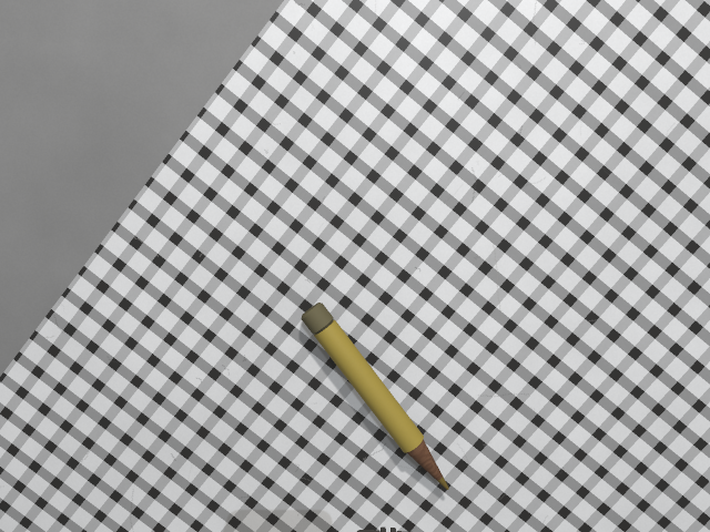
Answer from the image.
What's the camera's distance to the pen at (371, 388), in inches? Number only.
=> 9.0
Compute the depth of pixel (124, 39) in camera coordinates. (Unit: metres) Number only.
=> 0.227
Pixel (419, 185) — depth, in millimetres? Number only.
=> 230
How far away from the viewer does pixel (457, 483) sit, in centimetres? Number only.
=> 24.3
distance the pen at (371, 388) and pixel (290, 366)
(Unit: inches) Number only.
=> 1.4
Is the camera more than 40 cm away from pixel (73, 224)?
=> No.
